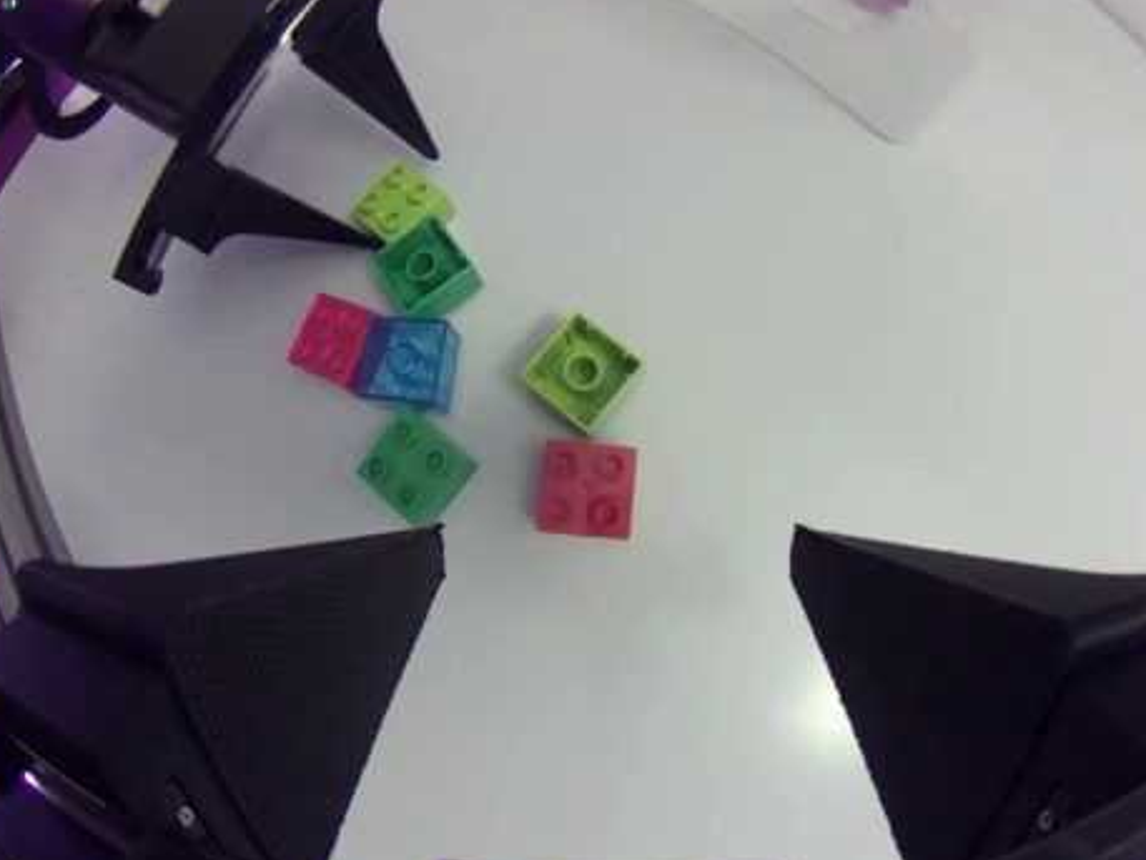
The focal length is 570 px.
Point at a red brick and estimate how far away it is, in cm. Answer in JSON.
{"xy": [590, 485], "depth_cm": 18.9}
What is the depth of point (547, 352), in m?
0.198
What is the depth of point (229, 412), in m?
0.214
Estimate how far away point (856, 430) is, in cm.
21.4
